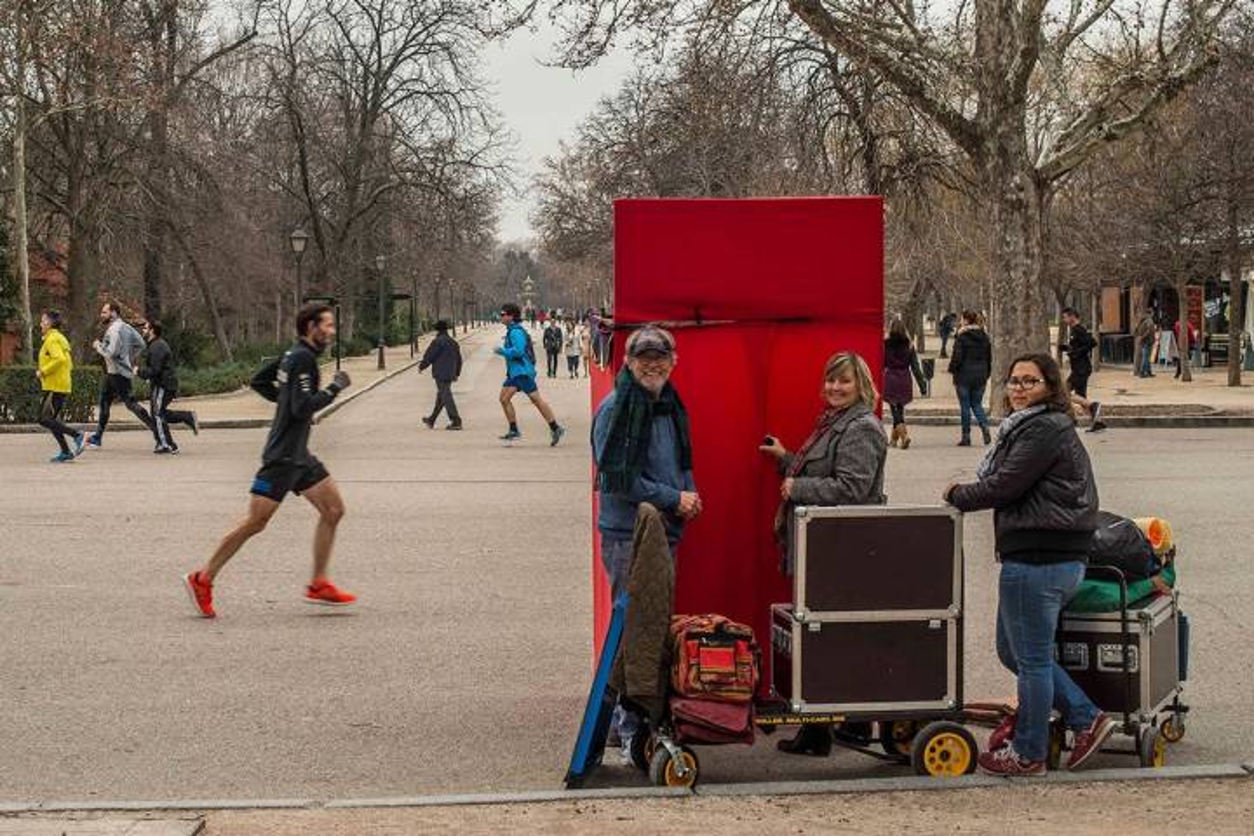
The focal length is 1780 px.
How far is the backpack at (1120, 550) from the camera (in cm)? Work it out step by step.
Endpoints: (1087, 563), (1162, 563)
Real span ≈ 28.9 cm
Span in the image = 1162 − 1087 = 75 px
Depth = focal length × real span / span in the image = 1780 × 28.9 / 75 = 685.9 cm
